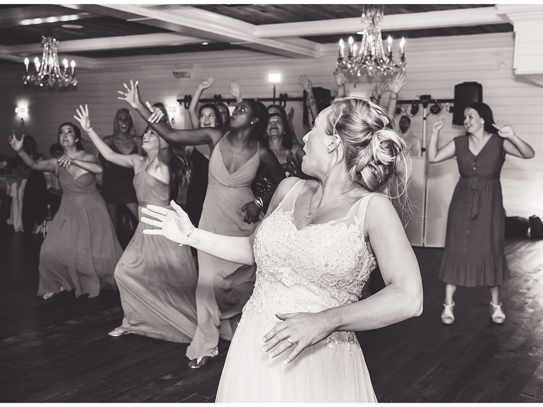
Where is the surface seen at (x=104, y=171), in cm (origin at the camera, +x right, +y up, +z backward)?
(-176, 33, -656)

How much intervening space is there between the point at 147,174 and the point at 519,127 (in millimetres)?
7002

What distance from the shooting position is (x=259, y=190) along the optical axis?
14.4ft

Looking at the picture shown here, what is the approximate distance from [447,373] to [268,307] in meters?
2.26

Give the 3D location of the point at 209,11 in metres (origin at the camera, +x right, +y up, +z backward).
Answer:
(-0.75, 2.32, -7.52)

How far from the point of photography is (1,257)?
7175 millimetres

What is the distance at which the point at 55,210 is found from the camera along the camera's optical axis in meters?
9.61

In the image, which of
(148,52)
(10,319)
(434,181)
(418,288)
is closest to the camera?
(418,288)

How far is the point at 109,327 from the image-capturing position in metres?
4.51

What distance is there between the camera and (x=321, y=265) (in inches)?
66.0

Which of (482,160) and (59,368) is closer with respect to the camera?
(59,368)

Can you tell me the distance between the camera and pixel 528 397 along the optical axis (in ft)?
10.8

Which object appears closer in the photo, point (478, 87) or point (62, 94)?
point (478, 87)

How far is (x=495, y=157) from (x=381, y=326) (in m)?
3.65

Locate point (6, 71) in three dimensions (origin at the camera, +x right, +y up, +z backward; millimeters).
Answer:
(-6026, 3010, -14120)

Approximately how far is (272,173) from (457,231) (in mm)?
1655

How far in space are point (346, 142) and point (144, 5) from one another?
5.02 m

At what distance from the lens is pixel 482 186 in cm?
480

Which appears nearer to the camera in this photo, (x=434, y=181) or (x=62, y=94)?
(x=434, y=181)

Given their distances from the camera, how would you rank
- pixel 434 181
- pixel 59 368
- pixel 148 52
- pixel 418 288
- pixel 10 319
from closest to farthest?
pixel 418 288 → pixel 59 368 → pixel 10 319 → pixel 434 181 → pixel 148 52

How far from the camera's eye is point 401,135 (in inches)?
66.5

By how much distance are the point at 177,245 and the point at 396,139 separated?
2.98m

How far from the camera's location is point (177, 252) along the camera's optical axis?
14.4 feet
